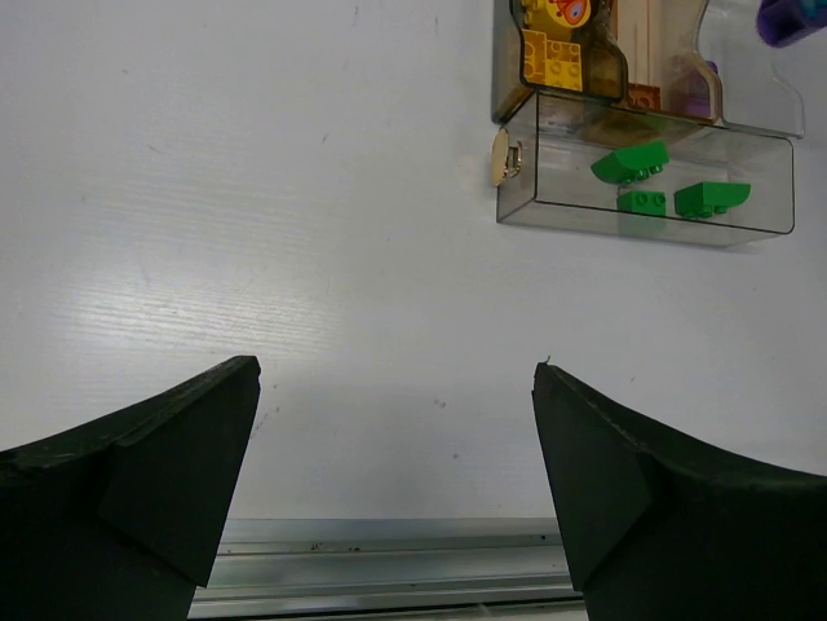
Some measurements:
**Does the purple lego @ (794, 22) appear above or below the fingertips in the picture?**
The purple lego @ (794, 22) appears above the fingertips in the picture.

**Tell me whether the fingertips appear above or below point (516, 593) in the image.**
In the image, the fingertips are above point (516, 593).

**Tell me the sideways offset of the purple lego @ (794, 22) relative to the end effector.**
27.3 centimeters to the right, more or less.

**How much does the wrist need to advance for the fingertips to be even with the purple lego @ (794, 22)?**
Close to 30.7 centimeters.

